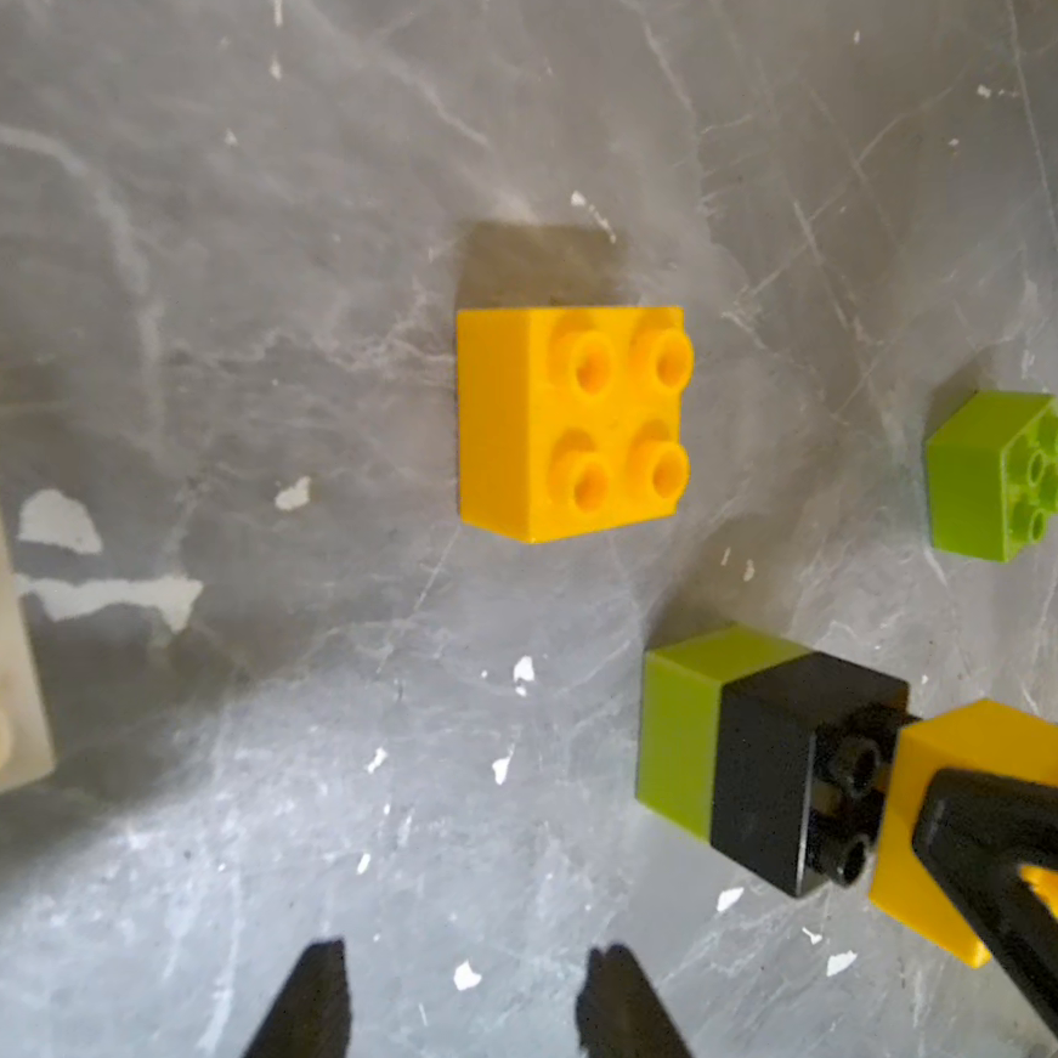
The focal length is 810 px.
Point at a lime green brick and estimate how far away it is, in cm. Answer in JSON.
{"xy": [995, 453], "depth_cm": 20.1}
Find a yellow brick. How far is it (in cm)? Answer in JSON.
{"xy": [573, 383], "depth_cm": 11.2}
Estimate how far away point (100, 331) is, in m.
0.098
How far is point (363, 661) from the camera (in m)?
0.127
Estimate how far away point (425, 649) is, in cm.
13.4
